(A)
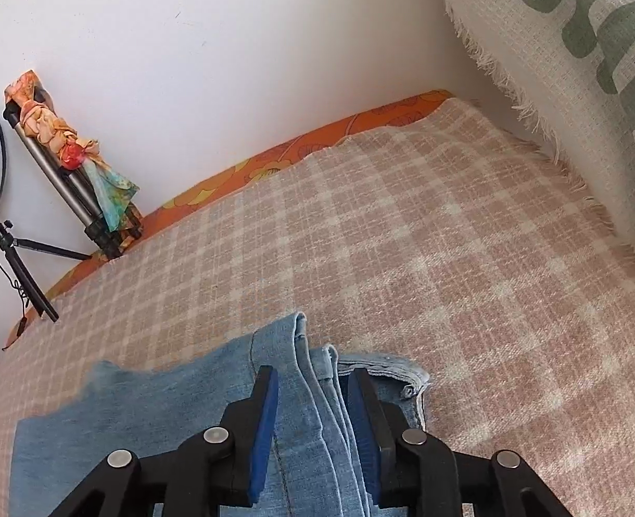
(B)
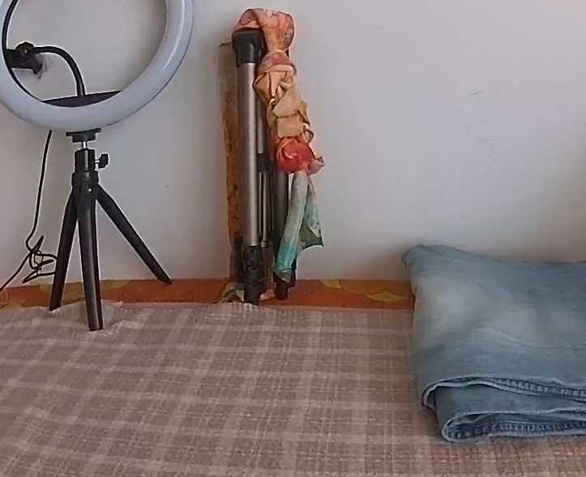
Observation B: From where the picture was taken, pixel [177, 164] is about 59 centimeters away.
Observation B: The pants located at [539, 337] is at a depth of 41 centimeters.
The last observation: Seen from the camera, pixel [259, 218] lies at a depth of 54 centimeters.
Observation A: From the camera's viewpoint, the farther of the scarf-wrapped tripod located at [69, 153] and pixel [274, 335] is the scarf-wrapped tripod located at [69, 153].
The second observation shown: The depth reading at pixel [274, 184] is 54 centimeters.
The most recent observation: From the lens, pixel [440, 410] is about 35 centimeters away.
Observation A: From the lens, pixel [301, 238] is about 29 centimeters away.
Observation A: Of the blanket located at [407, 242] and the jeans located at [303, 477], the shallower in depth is the jeans.
